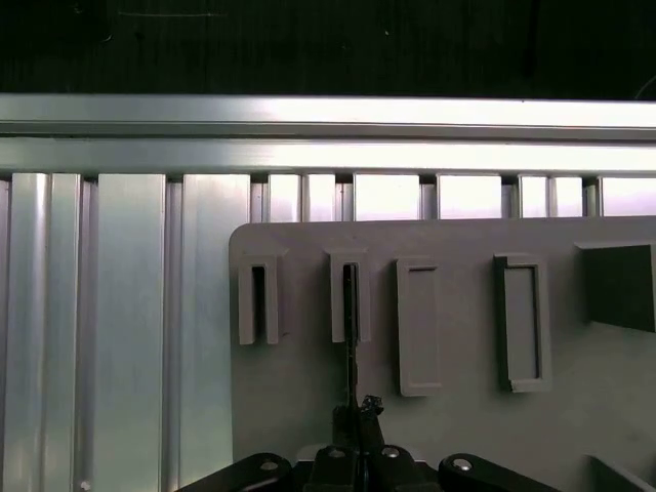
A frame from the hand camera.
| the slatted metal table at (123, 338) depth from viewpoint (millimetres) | 185 |
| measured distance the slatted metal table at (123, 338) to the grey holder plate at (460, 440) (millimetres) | 160 |
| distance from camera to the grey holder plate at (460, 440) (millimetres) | 182 |
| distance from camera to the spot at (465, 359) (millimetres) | 183 |
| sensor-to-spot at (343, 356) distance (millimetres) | 182 |
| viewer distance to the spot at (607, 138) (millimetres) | 197 |
